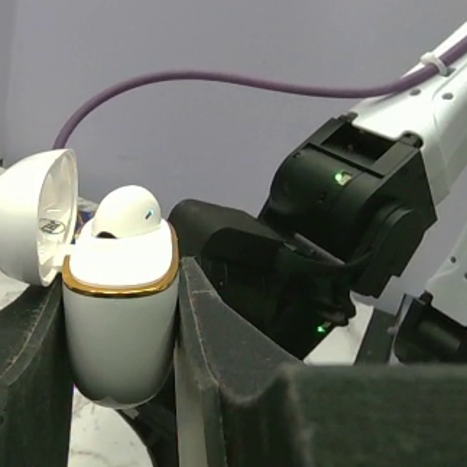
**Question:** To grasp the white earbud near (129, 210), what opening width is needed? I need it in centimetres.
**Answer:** Approximately 1.5 cm.

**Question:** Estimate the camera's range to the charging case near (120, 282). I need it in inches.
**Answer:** 4.2 in from the camera.

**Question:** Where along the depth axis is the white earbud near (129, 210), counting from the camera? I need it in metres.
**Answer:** The camera is 0.129 m from the white earbud near (129, 210).

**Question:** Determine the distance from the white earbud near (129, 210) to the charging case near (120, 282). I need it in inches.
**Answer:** Straight line: 1.0 in.

